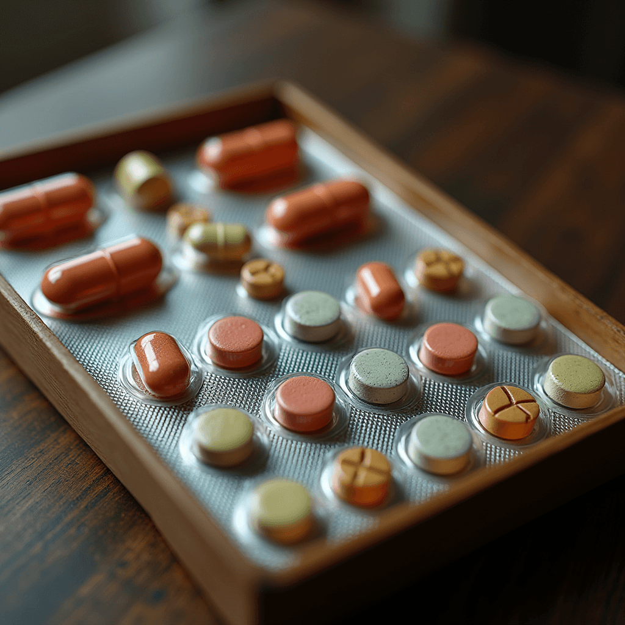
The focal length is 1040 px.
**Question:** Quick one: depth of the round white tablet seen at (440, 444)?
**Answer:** 14.7 cm

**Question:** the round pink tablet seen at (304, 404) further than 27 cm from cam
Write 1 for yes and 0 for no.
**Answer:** 0

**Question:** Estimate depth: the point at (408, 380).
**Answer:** 16.0 cm

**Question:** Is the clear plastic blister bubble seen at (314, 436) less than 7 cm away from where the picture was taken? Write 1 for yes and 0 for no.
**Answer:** 0

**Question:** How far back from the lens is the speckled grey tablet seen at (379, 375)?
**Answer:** 15.8 cm

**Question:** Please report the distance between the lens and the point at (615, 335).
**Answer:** 16.1 cm

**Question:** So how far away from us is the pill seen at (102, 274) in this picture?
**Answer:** 16.9 cm

